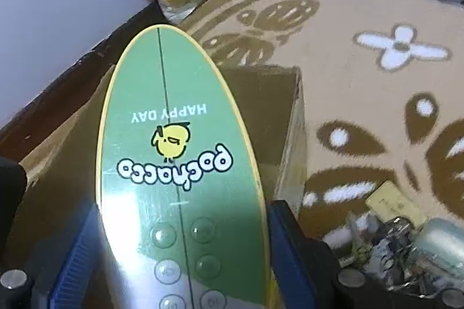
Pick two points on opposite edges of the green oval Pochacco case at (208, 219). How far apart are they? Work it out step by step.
Real span ≈ 5.3 cm
Opposite edges: (105, 233), (264, 212)
Apparent span = √((264 - 105)² + (233 - 212)²) = 160 px
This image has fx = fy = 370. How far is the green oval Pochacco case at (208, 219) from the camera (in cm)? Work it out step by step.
Distance = focal length × real span / apparent span = 370 × 5.3 / 160 = 12.3 cm
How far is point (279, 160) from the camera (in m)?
0.179
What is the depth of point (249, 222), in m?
0.113
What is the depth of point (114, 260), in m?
0.113
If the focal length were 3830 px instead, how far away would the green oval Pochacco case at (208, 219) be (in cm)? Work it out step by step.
Distance = focal length × real span / apparent span = 3830 × 5.3 / 160 = 126.9 cm
